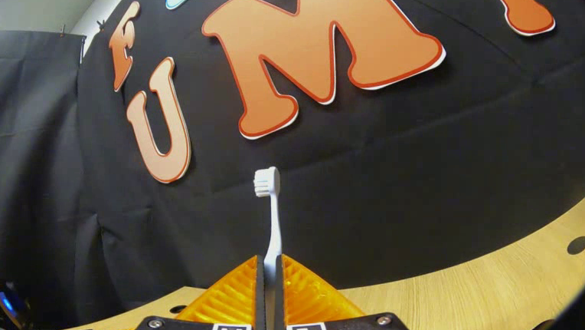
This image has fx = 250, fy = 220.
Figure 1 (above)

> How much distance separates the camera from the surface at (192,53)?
Maybe 17.4 inches.
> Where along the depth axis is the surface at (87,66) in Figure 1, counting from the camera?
I'd say 26.5 inches.
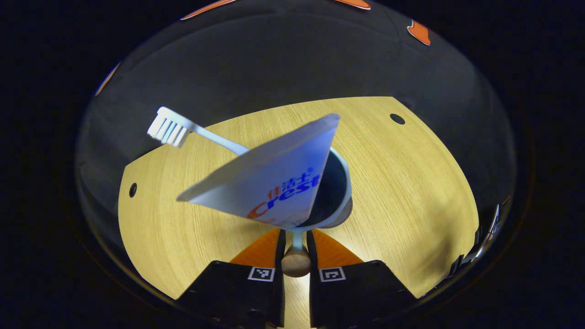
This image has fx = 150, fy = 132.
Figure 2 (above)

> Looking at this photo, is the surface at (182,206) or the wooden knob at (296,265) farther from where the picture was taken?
I'd go with the surface at (182,206).
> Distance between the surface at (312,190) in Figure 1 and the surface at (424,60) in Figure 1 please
roughly 11.1 inches
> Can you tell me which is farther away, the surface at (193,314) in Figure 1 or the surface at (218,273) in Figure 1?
The surface at (218,273) in Figure 1 is farther.
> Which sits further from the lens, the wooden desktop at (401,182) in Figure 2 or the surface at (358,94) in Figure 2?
It would be the surface at (358,94) in Figure 2.
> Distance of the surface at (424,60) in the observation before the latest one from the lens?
10.9 inches, roughly.
